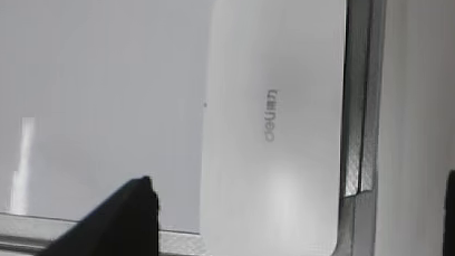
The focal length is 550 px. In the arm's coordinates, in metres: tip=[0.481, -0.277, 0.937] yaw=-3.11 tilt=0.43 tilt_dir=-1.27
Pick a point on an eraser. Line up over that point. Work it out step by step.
Eraser: pixel (272, 117)
Where the gripper would land: (326, 151)
Gap right in the image ≈ -0.024 m
Gap up in the image ≈ 0.015 m
Image right, in the arm's axes = (cos(yaw), sin(yaw)) = (cos(-3.11), sin(-3.11)) = (-1.000, -0.032)
Image up, in the arm's axes = (-sin(yaw), cos(yaw)) = (0.032, -1.000)
Move = gap right × image right + gap up × image up = -0.024 × (-1.000, -0.032) + 0.015 × (0.032, -1.000) = (0.024, -0.014) m
Goal = tip + move = (0.481, -0.277) + (0.024, -0.014) = (0.505, -0.291) m
Length of the move = √(0.024² + (-0.014)²) = 0.028 m
Lined up to begin with (within 0.02 m)? 0.028 ≥ 0.02, so no
